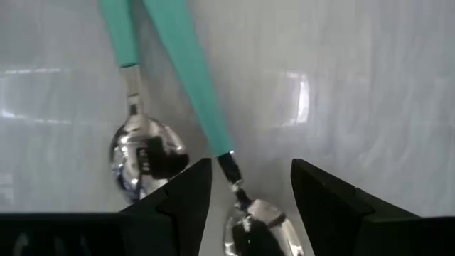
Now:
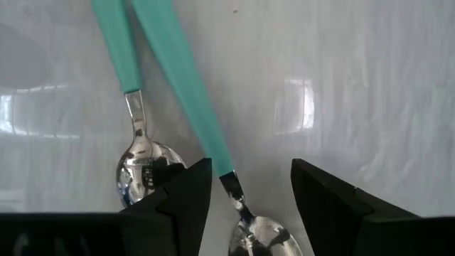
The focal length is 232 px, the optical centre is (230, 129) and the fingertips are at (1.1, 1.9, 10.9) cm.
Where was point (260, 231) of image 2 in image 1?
[258, 211]
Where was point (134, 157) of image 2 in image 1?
[129, 135]
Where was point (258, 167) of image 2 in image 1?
[256, 154]
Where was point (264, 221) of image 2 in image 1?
[262, 203]
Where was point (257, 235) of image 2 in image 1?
[255, 215]
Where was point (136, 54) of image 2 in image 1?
[134, 29]
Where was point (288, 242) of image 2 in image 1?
[285, 224]
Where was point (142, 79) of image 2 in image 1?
[140, 55]
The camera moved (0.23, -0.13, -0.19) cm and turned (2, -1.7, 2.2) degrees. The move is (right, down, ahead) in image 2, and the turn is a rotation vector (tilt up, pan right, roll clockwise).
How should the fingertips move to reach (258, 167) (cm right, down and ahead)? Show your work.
In image 1: (256, 154)
Lens distortion: small
Corrected for the turn = (256, 154) rotated by (-2, 1.7, -2.2) degrees = (264, 161)
Shift in x = 264 − 258 = 6 px, too small to triangulate
Depth ≈ 13.0 cm
Right of the camera = (x − centre x) × depth / focal length = (258 − 230) × 13.0 / 232 = 1.6 cm
Down from the camera = (y − centre y) × depth / focal length = (167 − 129) × 13.0 / 232 = 2.1 cm
Offset = (right, down, depth) − fingertips = (1.6, 2.1, 13.0) − (1.1, 1.9, 10.9) = (0.5, 0.2, 2.1) cm
Would the fingertips close on that exact spot? no
